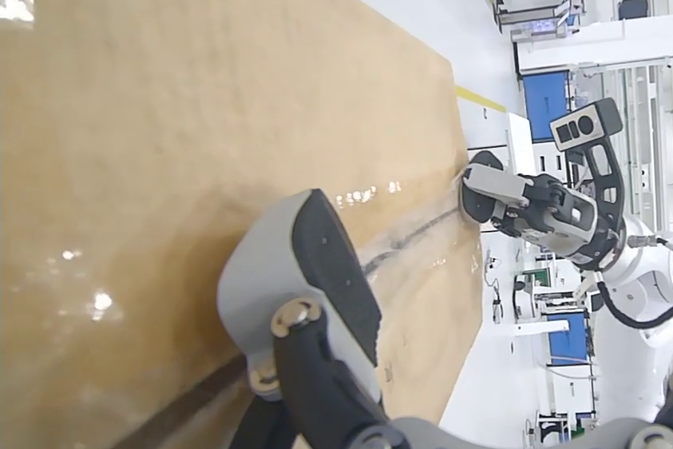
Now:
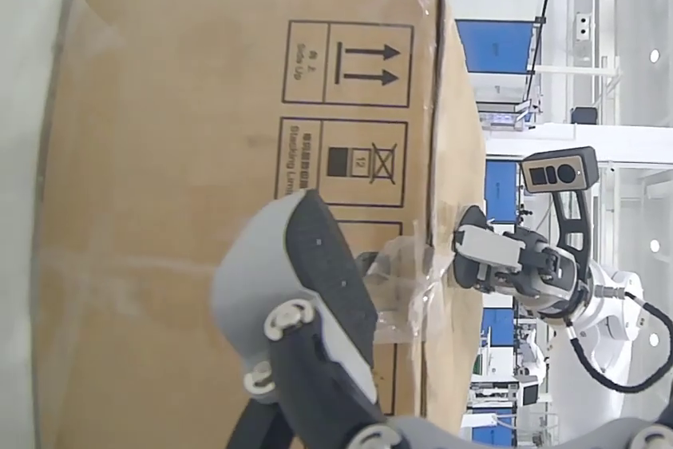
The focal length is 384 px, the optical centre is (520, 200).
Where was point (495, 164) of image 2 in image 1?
[539, 78]
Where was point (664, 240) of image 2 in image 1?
out of view
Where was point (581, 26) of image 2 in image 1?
out of view
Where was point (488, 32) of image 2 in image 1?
out of view
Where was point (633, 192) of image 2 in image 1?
out of view
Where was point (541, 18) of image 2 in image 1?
out of view
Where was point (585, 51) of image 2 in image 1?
out of view
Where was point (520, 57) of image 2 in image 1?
out of view
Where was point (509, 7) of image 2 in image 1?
out of view
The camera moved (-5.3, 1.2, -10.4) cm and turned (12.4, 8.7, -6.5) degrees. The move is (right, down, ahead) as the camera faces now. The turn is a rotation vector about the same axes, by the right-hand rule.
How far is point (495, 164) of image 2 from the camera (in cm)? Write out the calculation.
In image 1: (539, 78)
Lens distortion: small
Corrected for the turn = (539, 78) rotated by (-12.4, -8.7, 6.5) degrees = (489, 164)
Shift in x = 489 - 495 = -6 px, too small to triangulate
Depth by eye ≈ 642.5 cm
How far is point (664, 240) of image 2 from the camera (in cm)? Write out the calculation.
In image 1: out of view, so can't triangulate
Depth by eye ≈ 654.7 cm
